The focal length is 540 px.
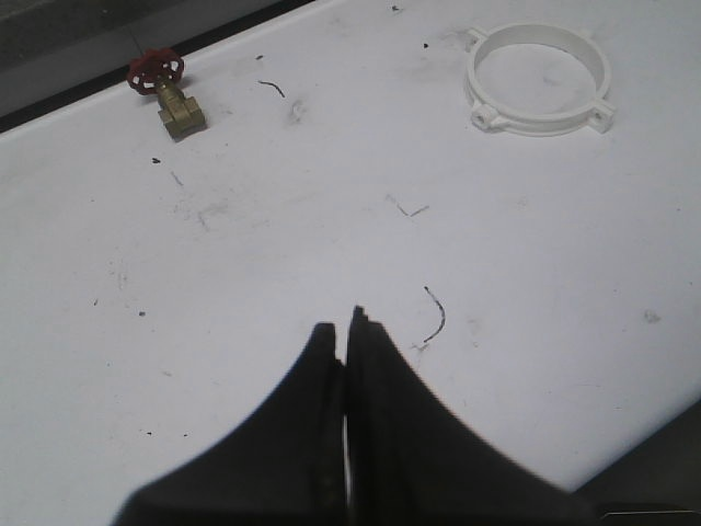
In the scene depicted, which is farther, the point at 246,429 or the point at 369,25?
the point at 369,25

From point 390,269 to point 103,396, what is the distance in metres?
0.210

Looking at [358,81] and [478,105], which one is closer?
[478,105]

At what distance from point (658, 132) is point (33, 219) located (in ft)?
1.667

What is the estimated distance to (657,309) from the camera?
0.354 m

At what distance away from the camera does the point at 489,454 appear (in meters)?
0.072

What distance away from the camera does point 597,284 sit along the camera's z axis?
367mm

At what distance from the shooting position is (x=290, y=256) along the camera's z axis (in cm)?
40.2

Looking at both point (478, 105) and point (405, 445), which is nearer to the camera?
point (405, 445)

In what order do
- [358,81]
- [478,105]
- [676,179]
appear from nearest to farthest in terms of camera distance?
[676,179], [478,105], [358,81]

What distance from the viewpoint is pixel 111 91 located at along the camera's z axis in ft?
1.676

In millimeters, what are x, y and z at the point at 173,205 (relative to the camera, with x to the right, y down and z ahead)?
(-144, -27, 436)

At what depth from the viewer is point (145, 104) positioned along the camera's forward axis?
19.67 inches

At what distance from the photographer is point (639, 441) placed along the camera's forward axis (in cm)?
31.3

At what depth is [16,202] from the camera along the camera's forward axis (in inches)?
17.72

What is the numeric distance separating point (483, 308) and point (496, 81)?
221 millimetres

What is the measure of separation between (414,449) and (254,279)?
332 mm

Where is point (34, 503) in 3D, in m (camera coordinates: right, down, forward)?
(-0.190, 0.159, 0.323)

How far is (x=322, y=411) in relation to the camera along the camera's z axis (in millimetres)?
84

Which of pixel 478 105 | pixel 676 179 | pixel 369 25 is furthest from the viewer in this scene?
pixel 369 25

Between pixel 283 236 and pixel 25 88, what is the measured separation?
0.281 meters

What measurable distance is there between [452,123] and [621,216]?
0.152 meters

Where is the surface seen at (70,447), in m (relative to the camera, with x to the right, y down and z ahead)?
(-0.176, 0.131, 0.340)
